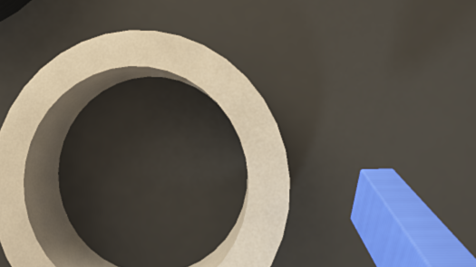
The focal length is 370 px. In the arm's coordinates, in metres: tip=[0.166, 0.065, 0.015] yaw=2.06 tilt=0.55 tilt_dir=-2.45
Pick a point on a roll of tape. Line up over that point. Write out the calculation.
Roll of tape: pixel (43, 214)
Where the gripper would land: (184, 177)
Offset right in the image ≈ -0.049 m
Offset up in the image ≈ -0.011 m
Image right, in the arm's axes = (cos(yaw), sin(yaw)) = (cos(2.06), sin(2.06)) = (-0.470, 0.883)
Image up, in the arm's axes = (-sin(yaw), cos(yaw)) = (-0.883, -0.470)
Move = offset right × image right + offset up × image up = -0.049 × (-0.470, 0.883) + (-0.011) × (-0.883, -0.470) = (0.033, -0.038) m
Goal = tip + move = (0.166, 0.065) + (0.033, -0.038) = (0.199, 0.027) m
Length of the move = √(0.033² + (-0.038)²) = 0.050 m
Lined up to begin with (within 0.02 m)? 0.050 ≥ 0.02, so no
